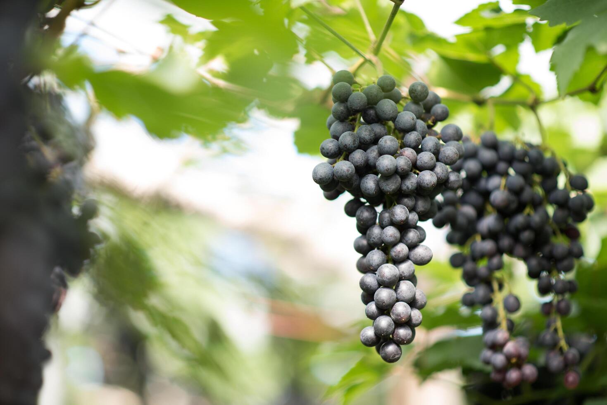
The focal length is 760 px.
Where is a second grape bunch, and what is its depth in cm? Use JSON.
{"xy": [389, 192], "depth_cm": 54.0}
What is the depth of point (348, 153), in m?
0.555
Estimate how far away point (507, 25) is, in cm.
75.0
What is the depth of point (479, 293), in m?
0.696
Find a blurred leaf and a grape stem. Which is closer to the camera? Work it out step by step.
Blurred leaf: at (450, 356), depth ≈ 81.7 cm
Grape stem: at (336, 34), depth ≈ 59.8 cm
Comparison: 59.8 < 81.7
Closer: grape stem
